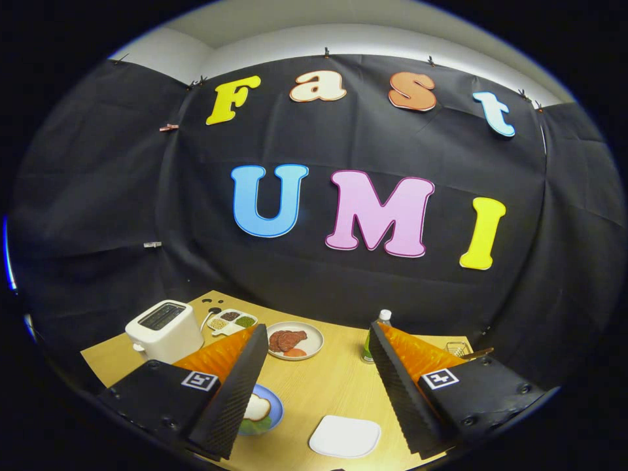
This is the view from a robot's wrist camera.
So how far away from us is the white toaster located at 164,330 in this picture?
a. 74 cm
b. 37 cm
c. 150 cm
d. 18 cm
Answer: b
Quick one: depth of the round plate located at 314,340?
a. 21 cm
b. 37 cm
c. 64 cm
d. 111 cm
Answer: c
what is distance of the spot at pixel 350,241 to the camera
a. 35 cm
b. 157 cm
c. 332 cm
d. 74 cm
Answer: d
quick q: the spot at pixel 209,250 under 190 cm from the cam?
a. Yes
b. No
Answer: a
